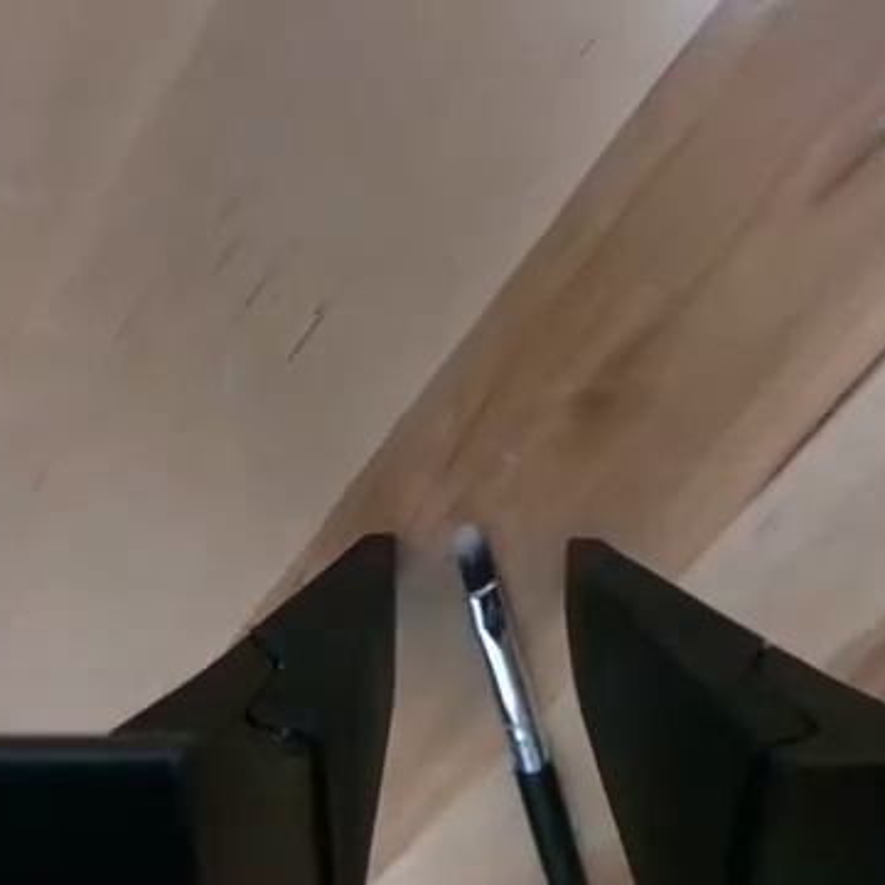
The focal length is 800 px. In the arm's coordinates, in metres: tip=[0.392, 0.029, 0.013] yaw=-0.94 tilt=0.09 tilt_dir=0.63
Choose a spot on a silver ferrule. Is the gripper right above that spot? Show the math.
Silver ferrule: at (487, 605)
Where the gripper would land: (478, 573)
Error right in the image ~ 0.002 m
Error up in the image ~ -0.005 m
Image right, in the arm's axes = (cos(yaw), sin(yaw)) = (cos(-0.94), sin(-0.94)) = (0.590, -0.808)
Image up, in the arm's axes = (-sin(yaw), cos(yaw)) = (0.808, 0.590)
Move = error right * image right + error up * image up = 0.002 * (0.590, -0.808) + (-0.005) * (0.808, 0.590) = (-0.003, -0.005) m
Target = tip + move = (0.392, 0.029) + (-0.003, -0.005) = (0.389, 0.024) m
Distance to move = sqrt((-0.003)**2 + (-0.005)**2) = 0.006 m
Lined up (within 0.02 m)? 0.006 < 0.02, so yes
